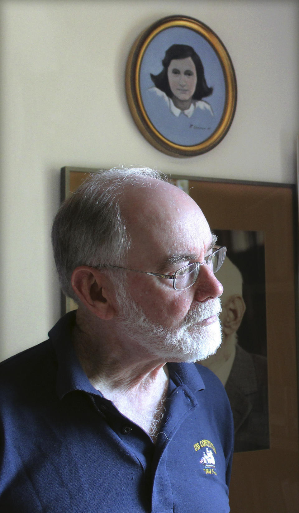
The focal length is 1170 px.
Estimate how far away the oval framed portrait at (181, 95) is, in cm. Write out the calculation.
Endpoints: (181, 15), (181, 157)
Actual size ≈ 22.0 cm
Size in the image = 157 - 15 = 142 px
Distance from the camera = focal length · actual size / size in the image = 1170 · 22.0 / 142 = 181.3 cm
